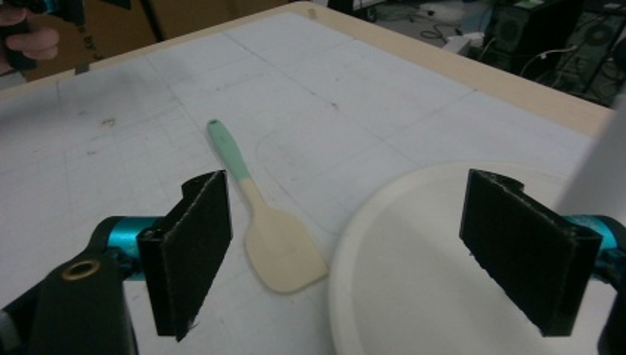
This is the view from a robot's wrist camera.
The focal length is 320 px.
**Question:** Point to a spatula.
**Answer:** column 259, row 215

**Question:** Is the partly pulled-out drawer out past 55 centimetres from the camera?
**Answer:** I'd need a view that shows the partly pulled-out drawer, and this one doesn't.

